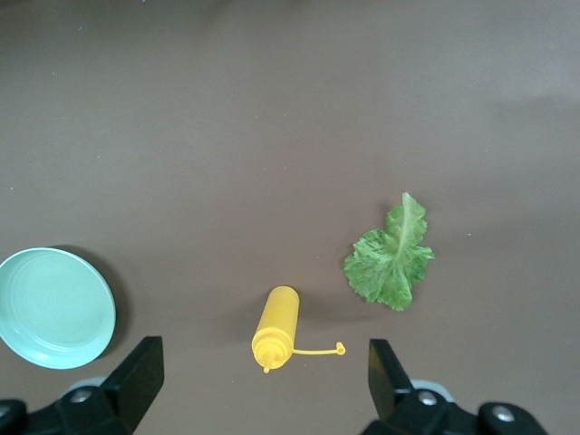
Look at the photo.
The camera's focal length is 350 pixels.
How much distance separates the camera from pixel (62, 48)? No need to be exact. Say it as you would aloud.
four hundred eighty-four millimetres

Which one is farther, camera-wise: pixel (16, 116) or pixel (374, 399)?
pixel (16, 116)

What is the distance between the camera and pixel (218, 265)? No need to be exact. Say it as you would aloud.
five hundred twenty-seven millimetres

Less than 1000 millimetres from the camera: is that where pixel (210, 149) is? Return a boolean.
true

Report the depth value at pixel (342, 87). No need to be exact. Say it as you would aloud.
four hundred seventy-two millimetres

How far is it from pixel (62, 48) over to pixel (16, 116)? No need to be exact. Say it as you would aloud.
one hundred twenty-one millimetres

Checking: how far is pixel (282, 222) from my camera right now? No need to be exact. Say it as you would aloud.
five hundred ten millimetres

